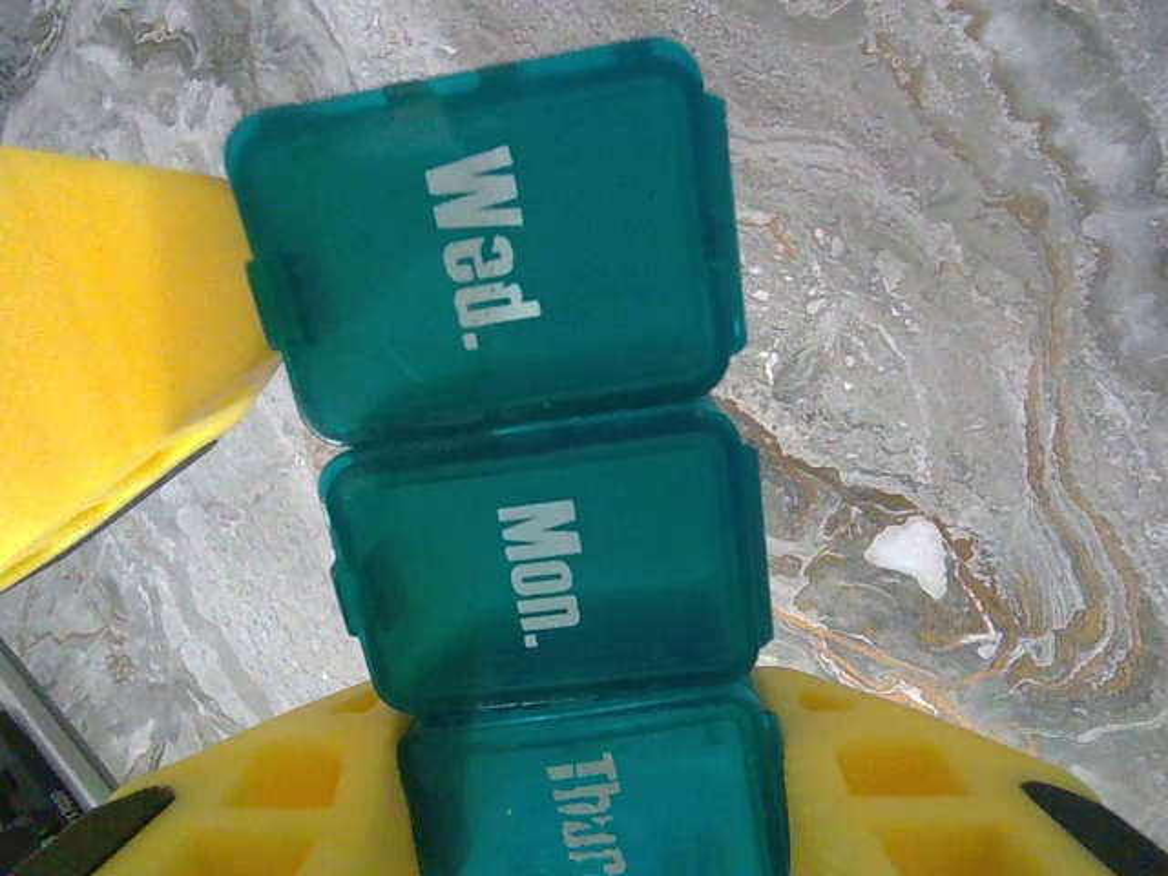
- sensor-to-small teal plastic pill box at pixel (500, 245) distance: 6.1 centimetres
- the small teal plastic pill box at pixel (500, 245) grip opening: 2.9 centimetres
